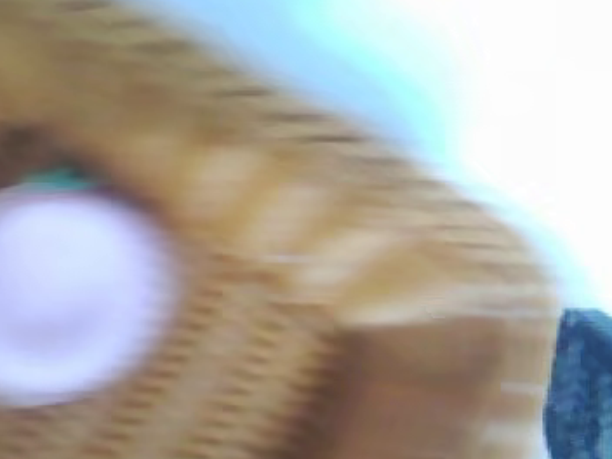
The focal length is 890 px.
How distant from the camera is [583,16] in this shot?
283 mm

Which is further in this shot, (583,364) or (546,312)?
(546,312)

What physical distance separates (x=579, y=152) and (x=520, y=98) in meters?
0.024

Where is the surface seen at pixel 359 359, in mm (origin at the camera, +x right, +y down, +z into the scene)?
(15, 37, 263)

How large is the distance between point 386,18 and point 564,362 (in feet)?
0.569

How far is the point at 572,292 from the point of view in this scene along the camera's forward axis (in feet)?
0.916

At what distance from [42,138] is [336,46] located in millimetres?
94

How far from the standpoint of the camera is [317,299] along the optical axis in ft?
0.862

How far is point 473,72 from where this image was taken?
0.911ft

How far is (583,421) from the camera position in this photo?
11.9 cm

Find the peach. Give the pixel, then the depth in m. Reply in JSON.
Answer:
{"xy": [47, 291], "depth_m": 0.257}

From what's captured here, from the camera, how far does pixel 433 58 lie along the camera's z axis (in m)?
0.277

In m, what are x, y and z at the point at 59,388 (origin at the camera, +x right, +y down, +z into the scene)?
(-0.071, 0.045, 0.257)

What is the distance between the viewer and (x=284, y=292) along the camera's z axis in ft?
0.875

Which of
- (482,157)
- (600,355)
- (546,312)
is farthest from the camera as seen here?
(482,157)

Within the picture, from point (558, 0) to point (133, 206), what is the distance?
147 mm

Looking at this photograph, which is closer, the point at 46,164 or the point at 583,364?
the point at 583,364

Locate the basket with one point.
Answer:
(362, 258)

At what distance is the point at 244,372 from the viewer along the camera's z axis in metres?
0.264
